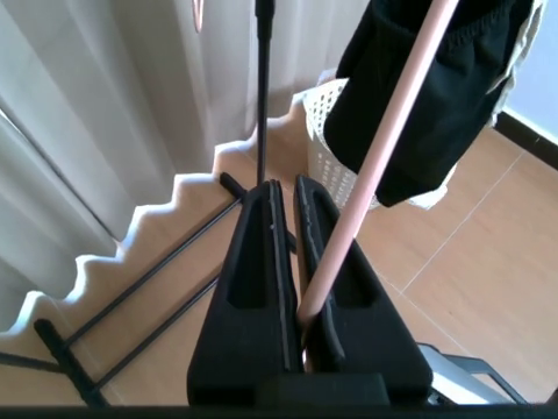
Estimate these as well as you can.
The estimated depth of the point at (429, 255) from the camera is 50.5 in.
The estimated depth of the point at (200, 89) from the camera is 39.3 in.
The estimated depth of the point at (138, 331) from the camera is 44.6 in.
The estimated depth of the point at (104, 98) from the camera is 31.6 in.
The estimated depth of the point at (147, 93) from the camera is 36.8 in.
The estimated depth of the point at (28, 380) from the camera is 41.5 in.
